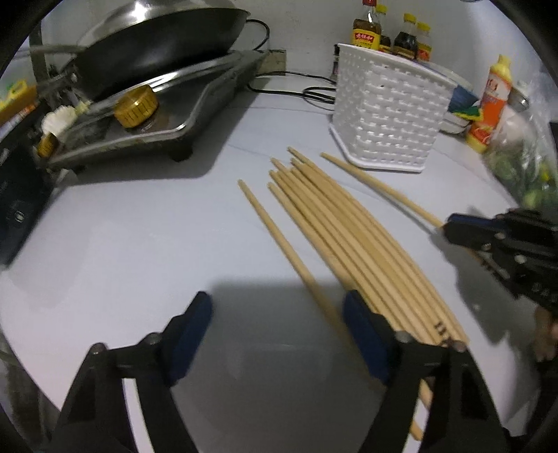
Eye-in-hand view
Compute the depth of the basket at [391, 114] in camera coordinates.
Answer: 142 mm.
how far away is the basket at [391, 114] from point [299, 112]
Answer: 167 mm.
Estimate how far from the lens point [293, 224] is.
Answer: 155 mm.
